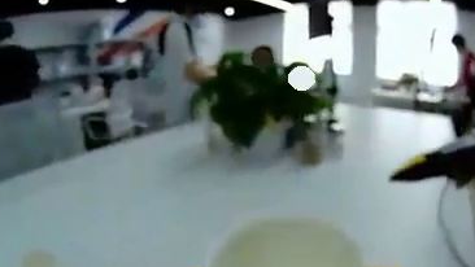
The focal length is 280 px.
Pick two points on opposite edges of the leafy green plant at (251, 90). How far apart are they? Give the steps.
Real size ≈ 28.8 cm
Opposite edges: (217, 66), (303, 128)
Size in pixels = sqrt((303 - 217)^2 + (128 - 66)^2) = 106 px
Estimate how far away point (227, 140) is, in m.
0.835
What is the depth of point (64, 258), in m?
0.326
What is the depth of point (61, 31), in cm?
333.1
